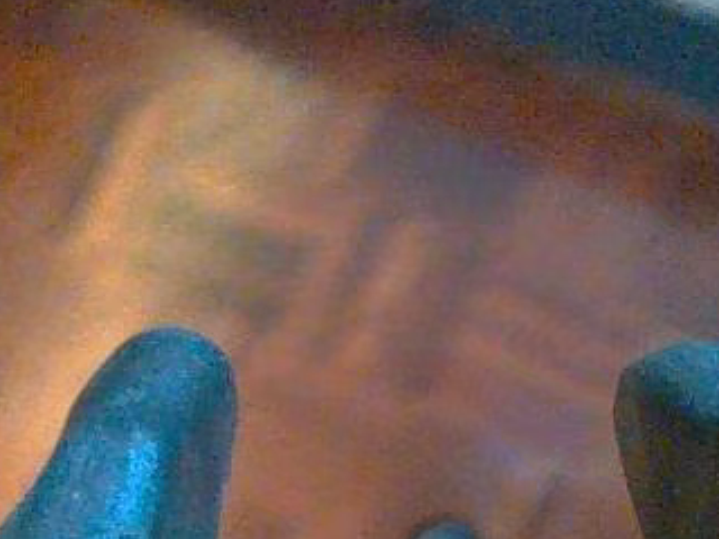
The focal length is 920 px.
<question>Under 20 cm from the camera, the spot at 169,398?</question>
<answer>yes</answer>
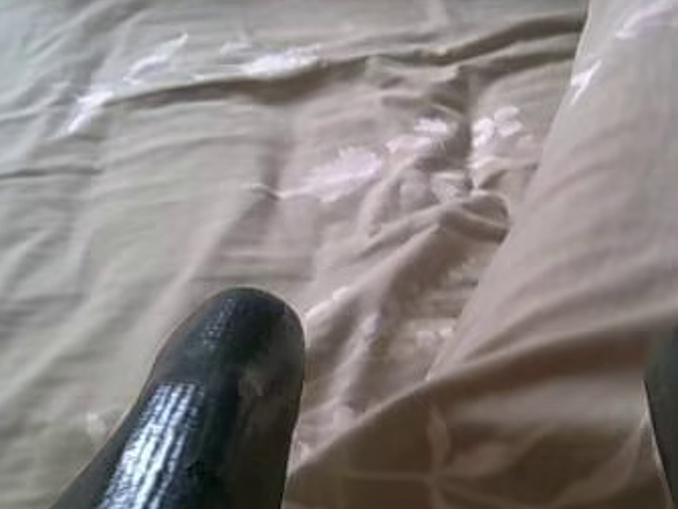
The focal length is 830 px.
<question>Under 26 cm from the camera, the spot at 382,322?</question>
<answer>no</answer>
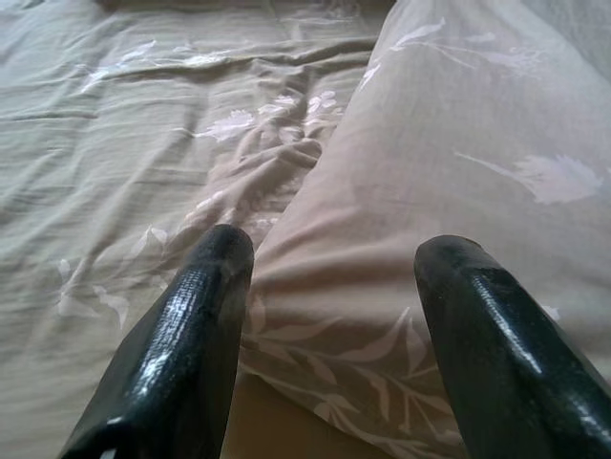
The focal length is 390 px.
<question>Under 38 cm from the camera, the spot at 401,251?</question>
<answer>yes</answer>
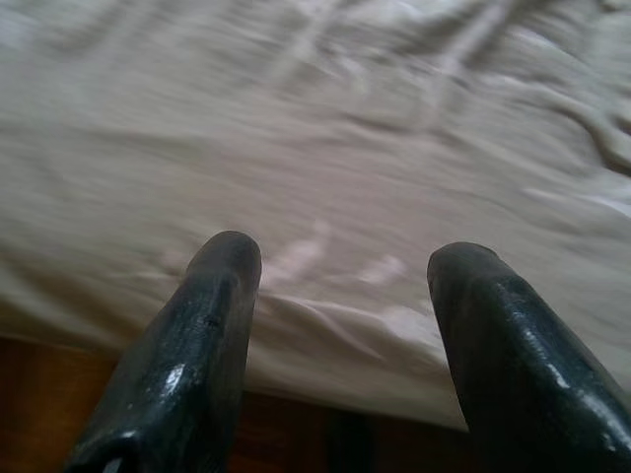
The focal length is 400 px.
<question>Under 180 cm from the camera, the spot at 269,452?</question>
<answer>yes</answer>
